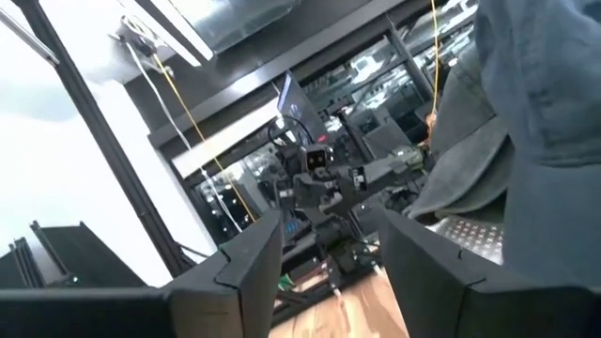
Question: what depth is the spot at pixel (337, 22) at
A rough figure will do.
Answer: 384 cm from the camera.

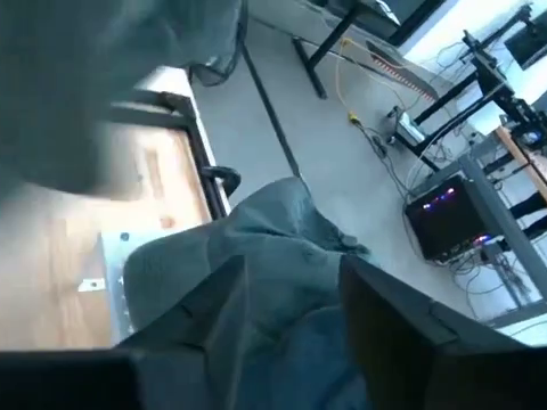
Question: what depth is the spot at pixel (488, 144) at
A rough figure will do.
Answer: 286 cm from the camera.

